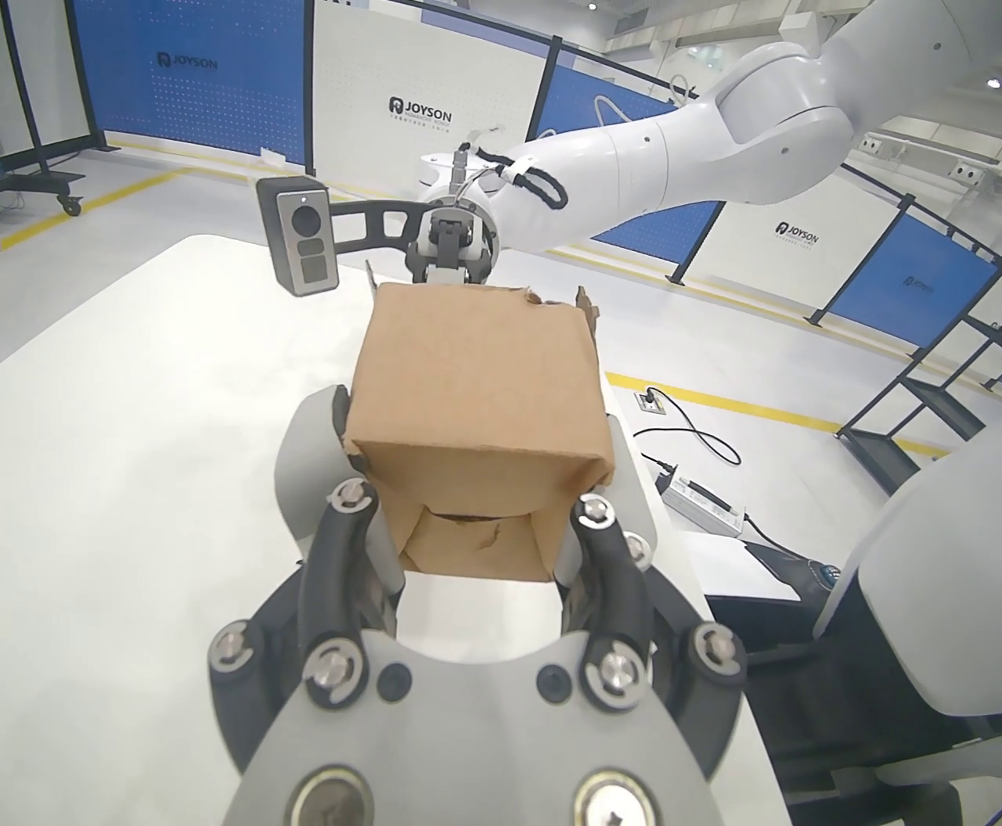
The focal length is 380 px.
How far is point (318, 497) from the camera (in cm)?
9.1
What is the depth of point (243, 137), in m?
2.41
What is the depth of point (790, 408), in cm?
190.9
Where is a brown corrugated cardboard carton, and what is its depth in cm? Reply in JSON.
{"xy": [478, 425], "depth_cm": 9.6}
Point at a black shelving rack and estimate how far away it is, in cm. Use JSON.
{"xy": [878, 451], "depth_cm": 170.6}
